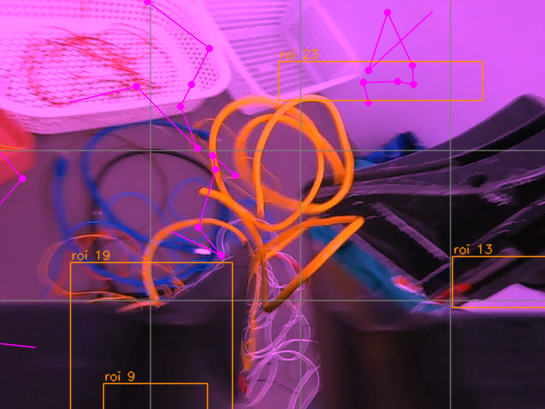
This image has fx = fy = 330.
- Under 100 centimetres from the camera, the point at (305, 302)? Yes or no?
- yes
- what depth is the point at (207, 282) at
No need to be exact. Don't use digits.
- ten centimetres
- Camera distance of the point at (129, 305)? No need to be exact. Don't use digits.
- forty-three centimetres
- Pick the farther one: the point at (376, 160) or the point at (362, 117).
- the point at (362, 117)
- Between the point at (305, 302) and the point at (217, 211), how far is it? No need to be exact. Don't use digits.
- twenty-two centimetres
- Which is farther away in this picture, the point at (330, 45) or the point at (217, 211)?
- the point at (330, 45)
